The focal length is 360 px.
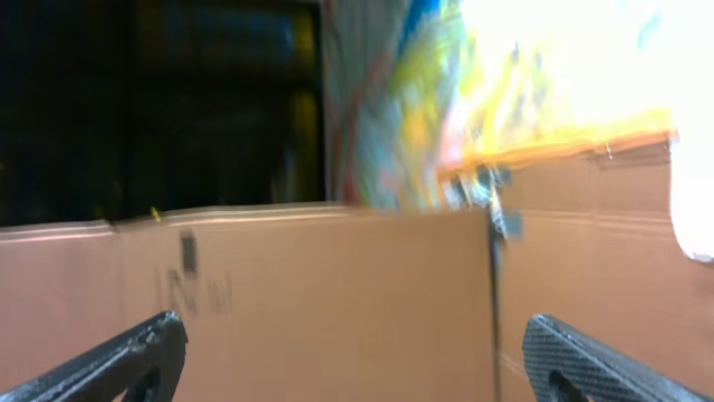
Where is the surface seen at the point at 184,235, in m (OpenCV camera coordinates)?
(-0.244, 0.051, 0.521)

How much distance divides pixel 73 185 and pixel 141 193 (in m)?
0.322

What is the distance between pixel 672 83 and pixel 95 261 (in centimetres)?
80.5

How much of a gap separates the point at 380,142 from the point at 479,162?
62.6cm

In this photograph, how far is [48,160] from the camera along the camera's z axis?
1.854 m

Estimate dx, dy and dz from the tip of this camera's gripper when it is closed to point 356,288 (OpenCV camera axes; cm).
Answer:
(0.5, 11.6, 51.8)

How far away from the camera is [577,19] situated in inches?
23.68

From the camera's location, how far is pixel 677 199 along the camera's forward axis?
0.411 m

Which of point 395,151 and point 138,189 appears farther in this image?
point 138,189

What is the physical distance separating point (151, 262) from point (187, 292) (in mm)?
66

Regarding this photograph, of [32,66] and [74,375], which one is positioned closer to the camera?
[74,375]

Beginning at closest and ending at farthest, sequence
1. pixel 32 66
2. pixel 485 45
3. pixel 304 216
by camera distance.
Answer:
pixel 304 216, pixel 485 45, pixel 32 66

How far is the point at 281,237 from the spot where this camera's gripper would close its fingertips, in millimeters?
485

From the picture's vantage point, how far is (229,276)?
1.791ft

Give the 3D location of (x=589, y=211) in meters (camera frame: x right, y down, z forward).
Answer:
(0.342, 0.018, 0.520)

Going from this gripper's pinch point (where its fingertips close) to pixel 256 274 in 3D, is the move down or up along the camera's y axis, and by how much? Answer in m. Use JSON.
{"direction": "down", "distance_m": 0.080}

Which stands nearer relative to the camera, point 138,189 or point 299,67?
point 138,189

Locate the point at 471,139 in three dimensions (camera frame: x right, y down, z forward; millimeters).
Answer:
(276, -142, 848)

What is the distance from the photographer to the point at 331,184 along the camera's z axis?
1892 millimetres

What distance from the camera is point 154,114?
201.2cm

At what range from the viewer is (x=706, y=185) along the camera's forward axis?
14.98 inches

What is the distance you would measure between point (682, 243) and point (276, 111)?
2.088 meters

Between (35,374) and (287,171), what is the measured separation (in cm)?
181.0

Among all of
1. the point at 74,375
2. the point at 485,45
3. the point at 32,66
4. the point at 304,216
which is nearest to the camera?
the point at 74,375

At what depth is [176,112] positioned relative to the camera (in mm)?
2048

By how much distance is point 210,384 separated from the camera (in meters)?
0.549

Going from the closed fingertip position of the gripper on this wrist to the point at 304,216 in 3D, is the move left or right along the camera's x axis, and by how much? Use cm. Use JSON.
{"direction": "left", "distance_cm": 7.9}
